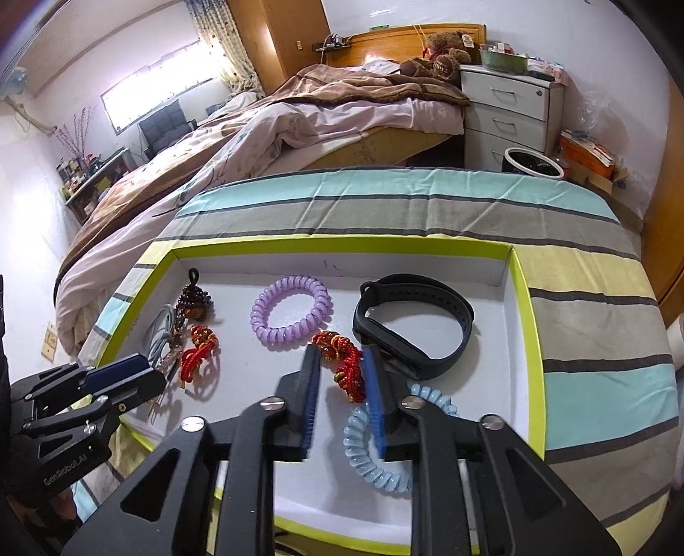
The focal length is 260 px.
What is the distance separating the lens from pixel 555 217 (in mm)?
171

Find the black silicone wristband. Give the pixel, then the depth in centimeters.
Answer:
(413, 329), 14.3 centimeters

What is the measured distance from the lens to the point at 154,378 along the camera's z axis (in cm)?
12.7

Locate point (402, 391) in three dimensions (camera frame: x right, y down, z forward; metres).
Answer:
(0.022, 0.036, 0.084)

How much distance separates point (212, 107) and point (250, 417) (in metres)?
3.01

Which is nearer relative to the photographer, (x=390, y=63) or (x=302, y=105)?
(x=302, y=105)

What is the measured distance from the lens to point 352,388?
114 mm

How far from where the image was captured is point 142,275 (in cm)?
25.5

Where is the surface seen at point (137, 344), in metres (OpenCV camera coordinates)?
(-0.177, 0.050, 0.176)

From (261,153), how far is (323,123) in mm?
244

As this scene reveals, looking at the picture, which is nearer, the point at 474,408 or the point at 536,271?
the point at 474,408

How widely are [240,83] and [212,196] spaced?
258.1 centimetres

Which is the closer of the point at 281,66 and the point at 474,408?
the point at 474,408

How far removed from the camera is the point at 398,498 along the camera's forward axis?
8.8cm

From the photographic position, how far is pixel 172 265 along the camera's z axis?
0.705ft

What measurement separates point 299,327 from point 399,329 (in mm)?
58

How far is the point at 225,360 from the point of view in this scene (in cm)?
15.7

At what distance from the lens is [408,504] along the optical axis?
85mm

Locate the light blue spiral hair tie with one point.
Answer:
(372, 453)
